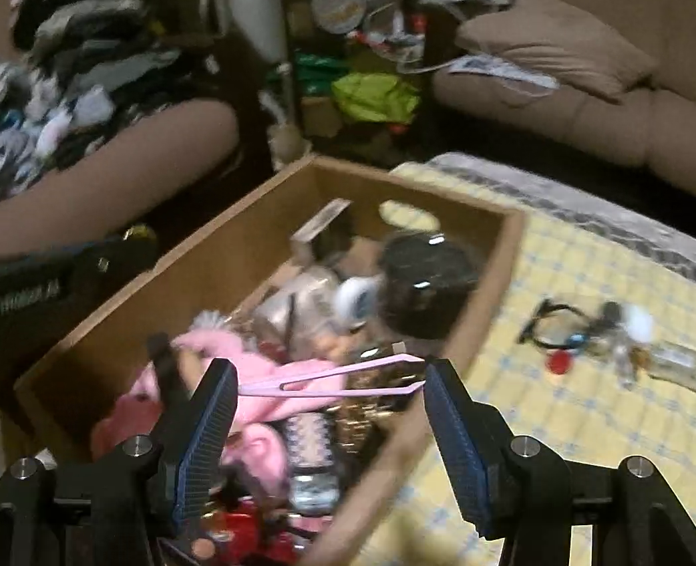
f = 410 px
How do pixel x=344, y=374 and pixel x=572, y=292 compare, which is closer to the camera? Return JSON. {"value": "pixel x=344, y=374"}
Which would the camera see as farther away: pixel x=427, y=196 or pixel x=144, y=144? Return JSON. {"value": "pixel x=144, y=144"}
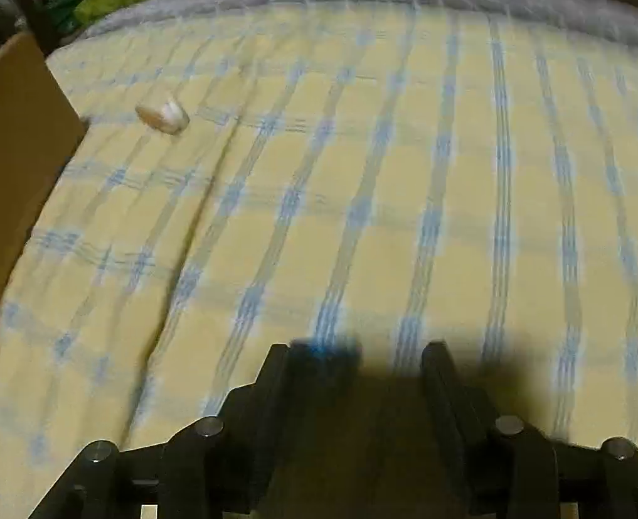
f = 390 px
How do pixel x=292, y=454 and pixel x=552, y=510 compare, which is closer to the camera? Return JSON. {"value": "pixel x=552, y=510"}
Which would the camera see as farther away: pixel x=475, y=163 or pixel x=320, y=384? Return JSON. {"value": "pixel x=475, y=163"}
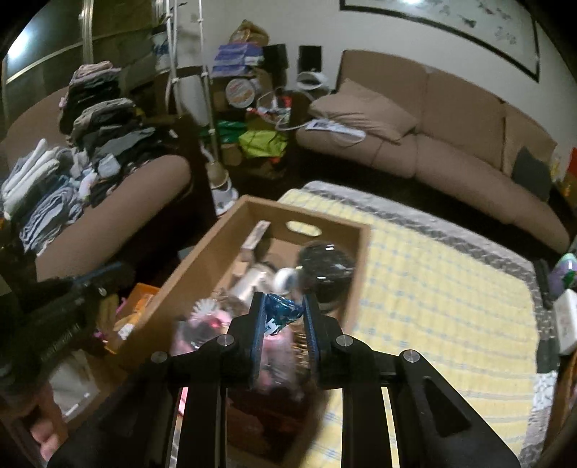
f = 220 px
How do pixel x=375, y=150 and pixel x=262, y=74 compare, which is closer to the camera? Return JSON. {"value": "pixel x=375, y=150"}
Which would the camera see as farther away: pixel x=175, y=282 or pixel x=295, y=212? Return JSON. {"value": "pixel x=295, y=212"}
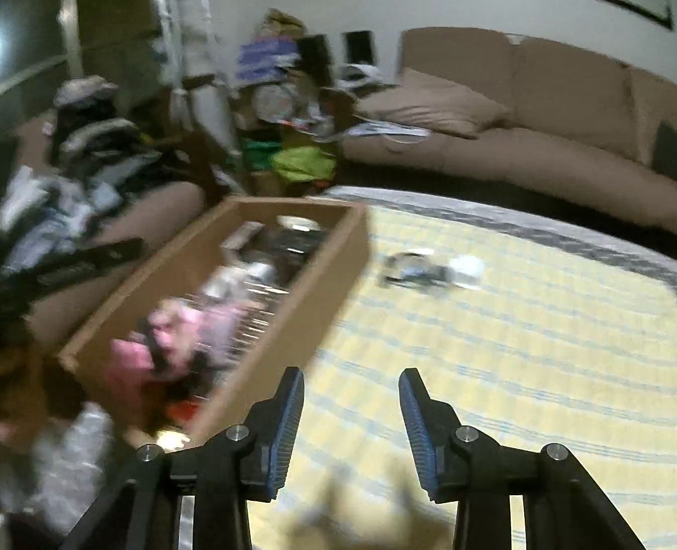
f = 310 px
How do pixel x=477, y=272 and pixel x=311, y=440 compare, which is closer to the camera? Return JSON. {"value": "pixel x=311, y=440"}
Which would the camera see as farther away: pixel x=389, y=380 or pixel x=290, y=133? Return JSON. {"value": "pixel x=290, y=133"}
